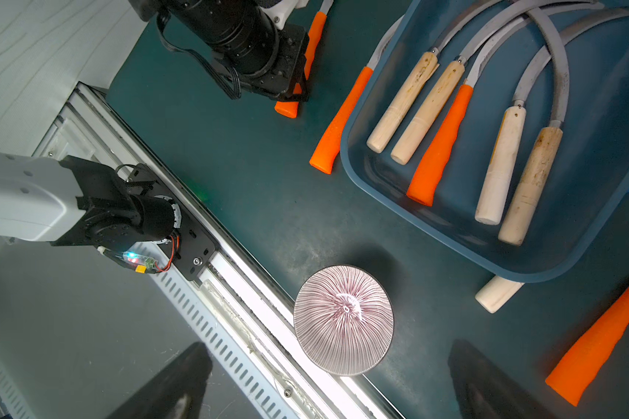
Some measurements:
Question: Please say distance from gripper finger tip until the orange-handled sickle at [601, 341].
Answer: 0.347m

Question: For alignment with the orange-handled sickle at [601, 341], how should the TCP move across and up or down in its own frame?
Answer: 0.295m to the right, 0.139m down

